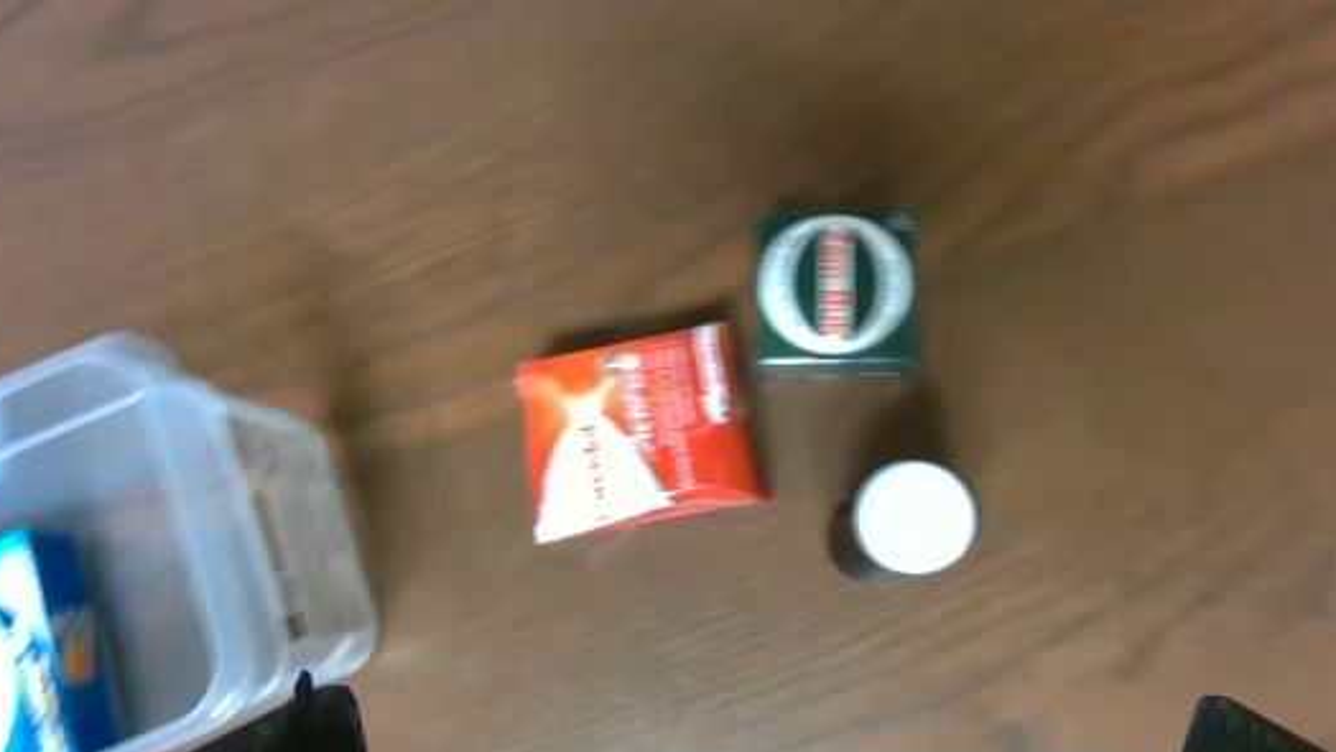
camera depth of the container at (x=118, y=457) (centimeters):
34
gripper opening for the red ActiFast box at (x=638, y=432) (centimeters):
8
the dark green box at (x=837, y=289) physical width (centimeters):
6
